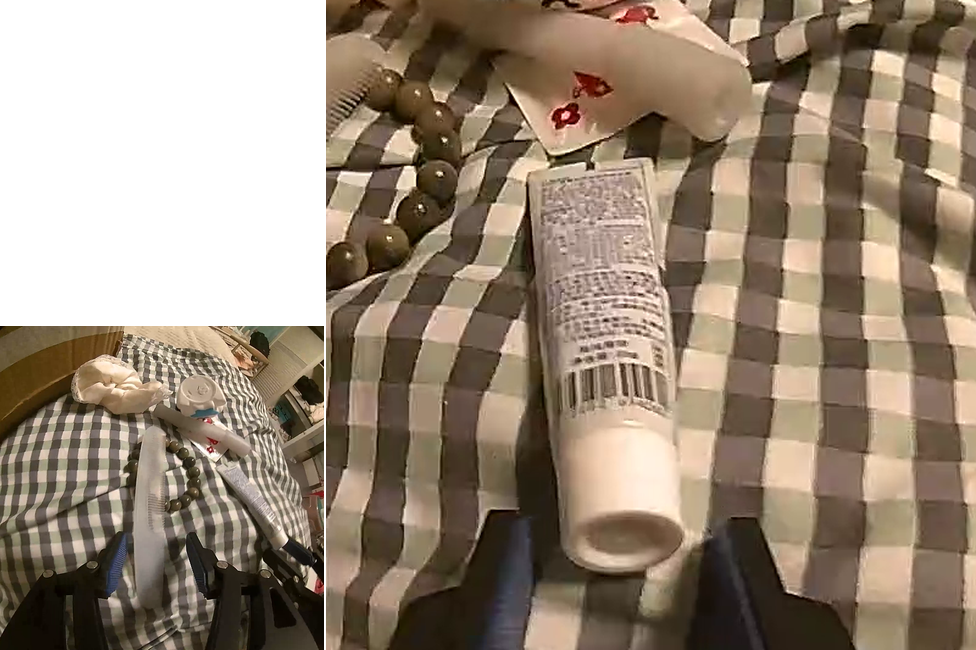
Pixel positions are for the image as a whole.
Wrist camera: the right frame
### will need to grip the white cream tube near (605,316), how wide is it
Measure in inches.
I'd say 1.0in.

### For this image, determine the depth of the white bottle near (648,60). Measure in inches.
It's about 7.7in away.

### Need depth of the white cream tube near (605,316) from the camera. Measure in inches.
5.6in or so.

